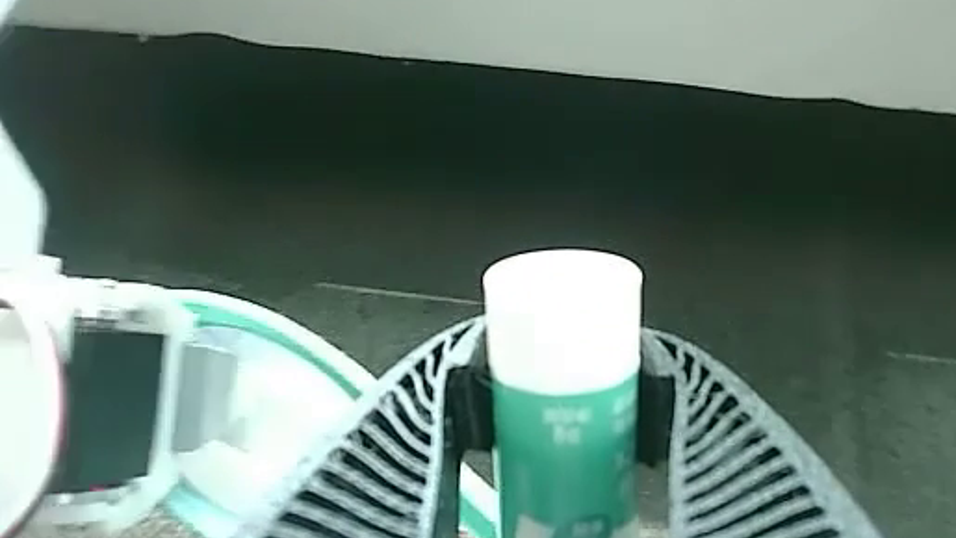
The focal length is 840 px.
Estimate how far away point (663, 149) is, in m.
0.506
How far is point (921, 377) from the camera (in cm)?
42.0
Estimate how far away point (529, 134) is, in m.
0.514
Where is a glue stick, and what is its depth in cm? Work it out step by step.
Position in the image: (567, 485)
Edge pixels: (494, 459), (635, 459)
Apparent size = 635 − 494 = 141 px
Actual size ≈ 2.0 cm
Distance = focal length × actual size ÷ apparent size = 840 × 2.0 ÷ 141 = 11.9 cm
